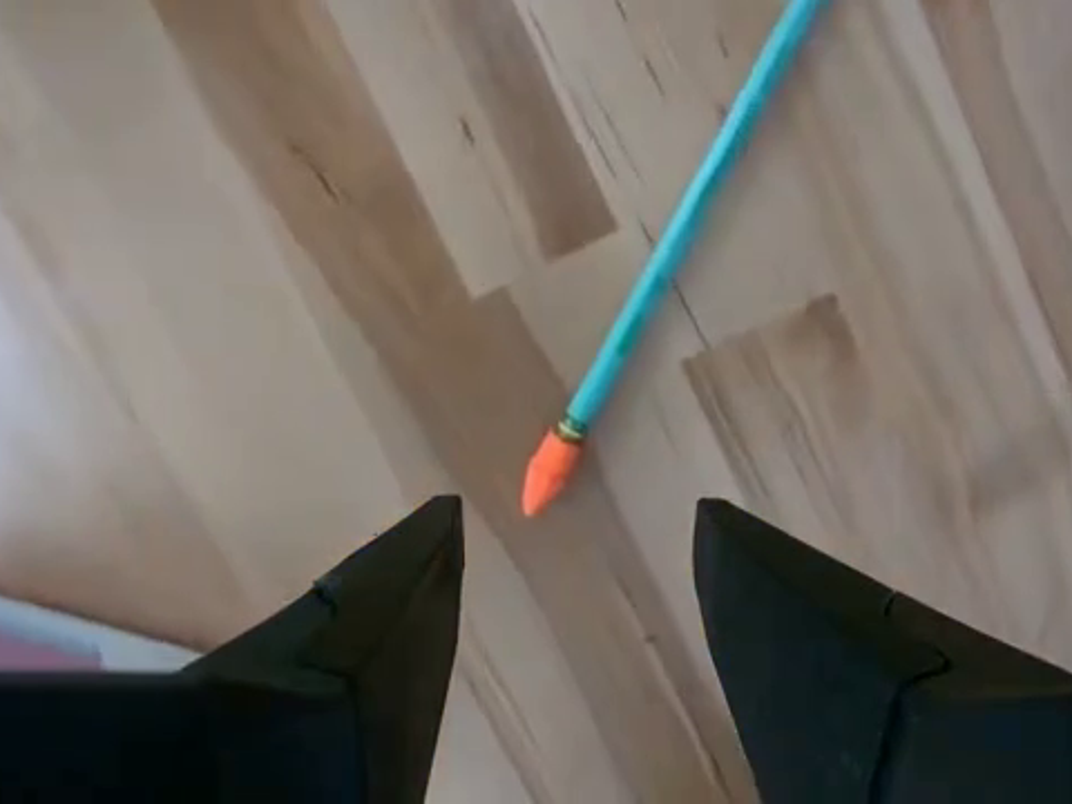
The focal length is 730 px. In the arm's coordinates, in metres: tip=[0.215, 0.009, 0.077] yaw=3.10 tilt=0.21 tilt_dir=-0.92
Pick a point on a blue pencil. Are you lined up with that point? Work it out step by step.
Blue pencil: pixel (557, 456)
Where the gripper would land: (609, 416)
Error right in the image ~ -0.014 m
Error up in the image ~ -0.012 m
Image right, in the arm's axes = (cos(yaw), sin(yaw)) = (cos(3.10), sin(3.10)) = (-0.999, 0.042)
Image up, in the arm's axes = (-sin(yaw), cos(yaw)) = (-0.042, -0.999)
Move = error right * image right + error up * image up = -0.014 * (-0.999, 0.042) + (-0.012) * (-0.042, -0.999) = (0.014, 0.011) m
Goal = tip + move = (0.215, 0.009) + (0.014, 0.011) = (0.229, 0.020) m
Distance to move = sqrt(0.014**2 + 0.011**2) = 0.018 m
Lined up (within 0.02 m)? 0.018 < 0.02, so yes
